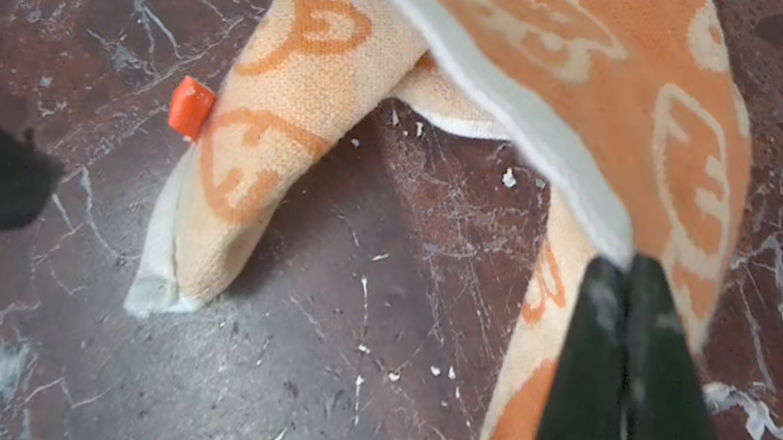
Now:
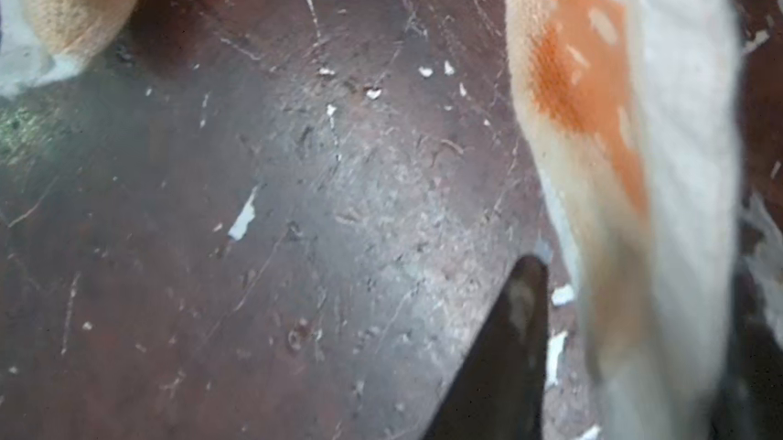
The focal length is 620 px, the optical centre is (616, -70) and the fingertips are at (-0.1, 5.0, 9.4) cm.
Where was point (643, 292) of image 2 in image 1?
out of view
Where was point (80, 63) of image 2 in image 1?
[198, 304]
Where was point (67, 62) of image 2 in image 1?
[190, 302]
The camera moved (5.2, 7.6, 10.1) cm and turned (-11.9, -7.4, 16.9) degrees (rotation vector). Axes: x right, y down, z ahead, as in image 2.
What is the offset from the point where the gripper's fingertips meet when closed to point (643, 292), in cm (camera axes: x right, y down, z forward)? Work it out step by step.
In image 1: out of view, so can't triangulate
Depth ≈ 8.6 cm
Right of the camera ≈ 0.4 cm
Down from the camera ≈ 4.7 cm
Offset = (right, down, depth) - fingertips = (0.4, 4.7, 8.6) - (-0.1, 5.0, 9.4) = (0.5, -0.3, -0.8) cm
Between the fingers? yes
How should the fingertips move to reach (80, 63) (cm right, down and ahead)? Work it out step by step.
In image 1: (198, 304)
Lens distortion: small
Without the rotation = (198, 304) rotated by (11.9, 7.4, -16.9) degrees = (427, 206)
Shift in x = 427 - 80 = 347 px
Pixels from centre = 427 - 616 = -189 px
Depth = (focal length × move right - pixels from centre × move ahead) / shift = (620 × 5.2 - (-189) × 10.1) / 347 = (3224 - (-1908.9)) / 347 = 5132.9 / 347 = 14.8 cm
Right of the camera ≈ -12.8 cm
Down from the camera ≈ 3.0 cm
Offset = (right, down, depth) - fingertips = (-12.8, 3.0, 14.8) - (-0.1, 5.0, 9.4) = (-12.7, -2.0, 5.4) cm
Between the fingers? no
